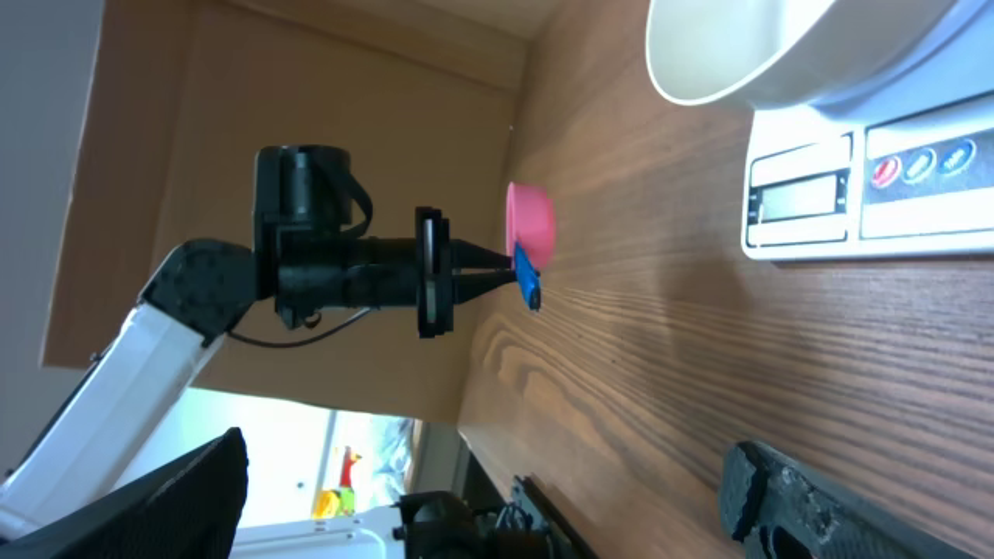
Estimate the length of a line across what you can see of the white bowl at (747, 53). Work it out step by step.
Physical span ≈ 12.5 cm
Edges: (646, 54), (906, 54)
Span in pixels = 906 − 646 = 260 px
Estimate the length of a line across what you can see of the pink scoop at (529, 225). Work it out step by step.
Physical span ≈ 3.8 cm
Edges: (507, 225), (555, 225)
Span in pixels = 555 − 507 = 48 px
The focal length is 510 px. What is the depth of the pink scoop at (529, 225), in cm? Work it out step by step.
Depth = focal length × physical span / span in pixels = 510 × 3.8 / 48 = 40.4 cm
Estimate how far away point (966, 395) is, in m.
0.203
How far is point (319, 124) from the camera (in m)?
0.905
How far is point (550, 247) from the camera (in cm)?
40.0
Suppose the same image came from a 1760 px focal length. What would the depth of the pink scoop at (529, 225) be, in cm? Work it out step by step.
Depth = focal length × physical span / span in pixels = 1760 × 3.8 / 48 = 139.3 cm
